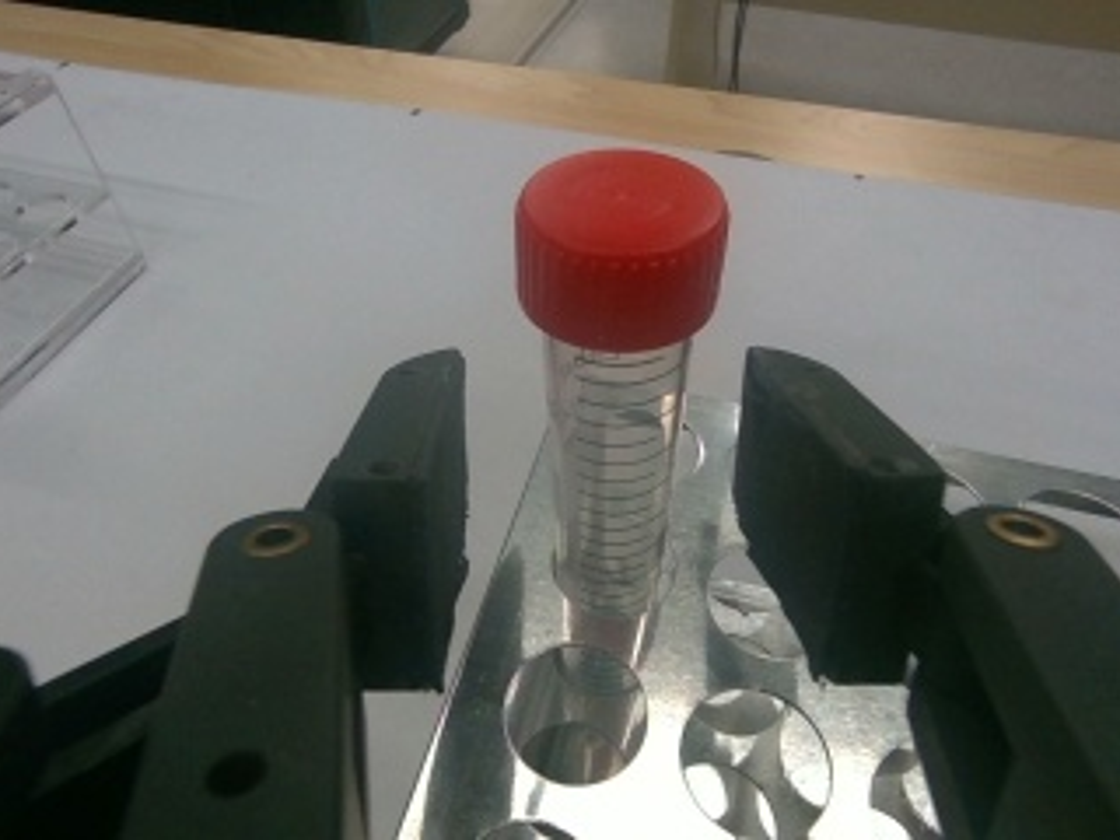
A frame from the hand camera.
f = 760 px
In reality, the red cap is 1.9 centimetres wide.
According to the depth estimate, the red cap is 7.1 centimetres from the camera.
